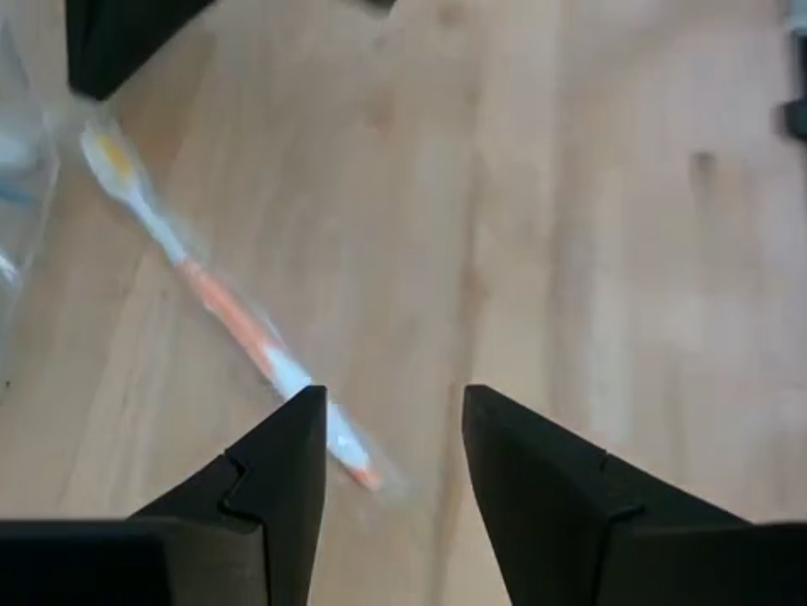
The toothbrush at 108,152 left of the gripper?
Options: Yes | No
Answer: Yes
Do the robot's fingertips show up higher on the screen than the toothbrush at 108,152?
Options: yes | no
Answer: no
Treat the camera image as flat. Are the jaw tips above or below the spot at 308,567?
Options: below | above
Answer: above
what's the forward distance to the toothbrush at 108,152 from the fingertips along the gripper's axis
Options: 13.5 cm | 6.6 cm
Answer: 13.5 cm
